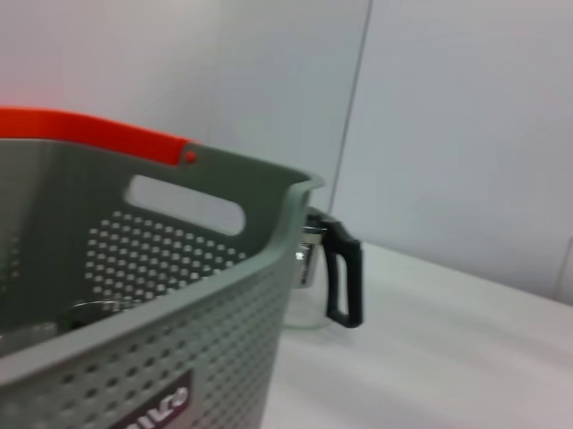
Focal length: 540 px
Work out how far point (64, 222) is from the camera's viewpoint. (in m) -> It's about 0.459 m away.
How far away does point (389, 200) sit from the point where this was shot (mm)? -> 958 mm, roughly.
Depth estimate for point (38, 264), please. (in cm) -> That's 45.9 cm.
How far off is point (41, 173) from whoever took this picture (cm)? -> Around 44.4 cm.
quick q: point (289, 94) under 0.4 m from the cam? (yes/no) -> no
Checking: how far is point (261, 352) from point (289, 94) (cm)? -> I'd say 57.6 cm.
